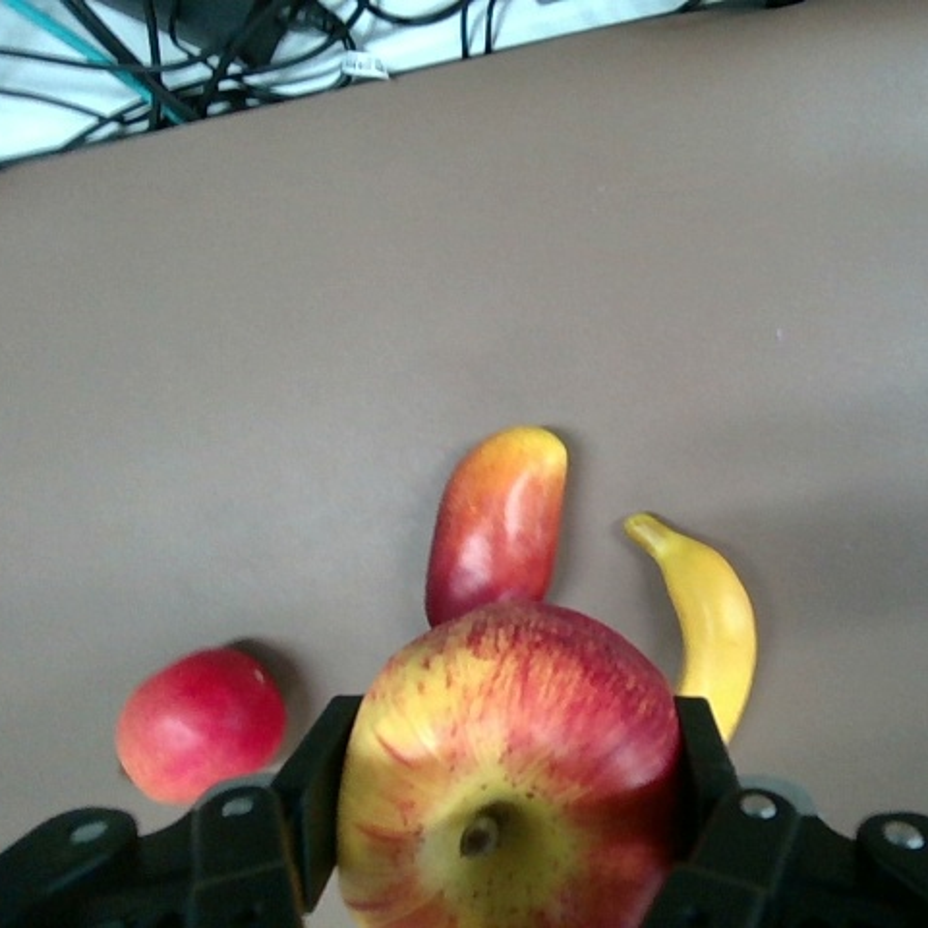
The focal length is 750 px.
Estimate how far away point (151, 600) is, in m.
0.435
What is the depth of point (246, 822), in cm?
10.8
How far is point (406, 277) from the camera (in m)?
0.427
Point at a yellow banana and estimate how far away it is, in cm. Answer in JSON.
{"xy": [706, 590], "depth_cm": 38.8}
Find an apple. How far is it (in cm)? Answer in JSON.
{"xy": [509, 791], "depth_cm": 12.5}
